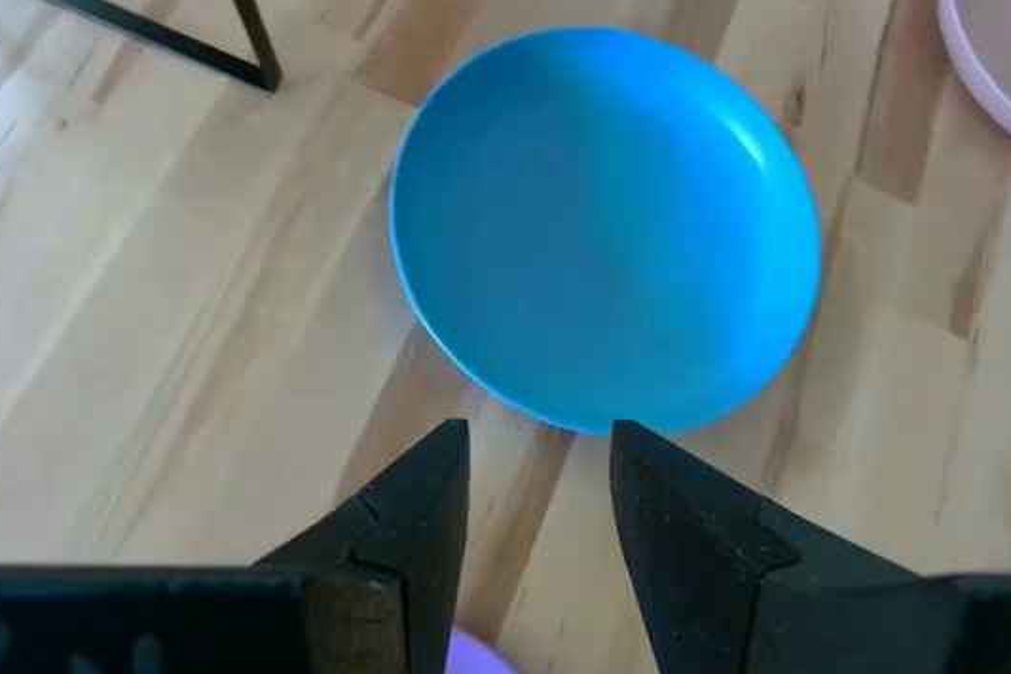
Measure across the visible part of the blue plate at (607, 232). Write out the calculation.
Real size ≈ 19.7 cm
Edges: (391, 230), (818, 230)
Apparent size = 818 − 391 = 427 px
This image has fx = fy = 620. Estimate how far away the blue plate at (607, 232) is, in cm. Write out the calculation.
Distance = focal length × real size ÷ apparent size = 620 × 19.7 ÷ 427 = 28.6 cm
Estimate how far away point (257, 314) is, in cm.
27.5
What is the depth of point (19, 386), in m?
0.254
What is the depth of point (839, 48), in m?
0.358
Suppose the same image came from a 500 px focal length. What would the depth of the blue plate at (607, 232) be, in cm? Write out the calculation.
Distance = focal length × real size ÷ apparent size = 500 × 19.7 ÷ 427 = 23.1 cm
